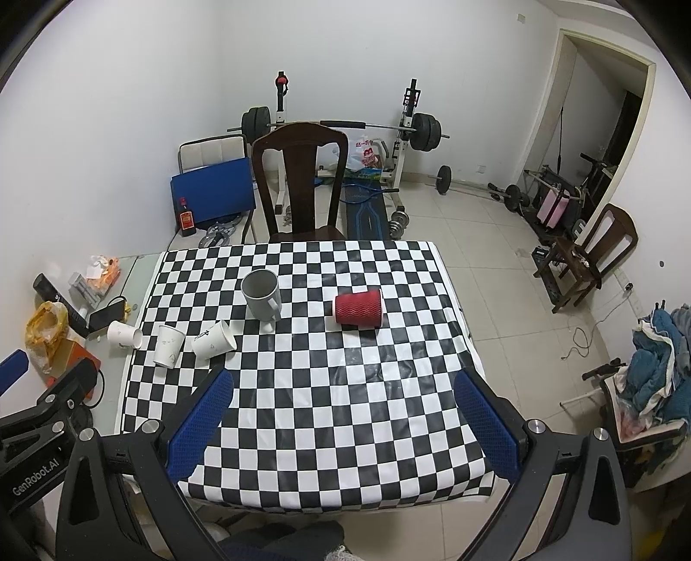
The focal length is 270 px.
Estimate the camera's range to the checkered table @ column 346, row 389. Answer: Roughly 524mm.
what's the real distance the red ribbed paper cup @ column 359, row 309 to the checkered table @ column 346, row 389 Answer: Roughly 171mm.
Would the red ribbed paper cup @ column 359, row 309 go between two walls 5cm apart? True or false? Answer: False.
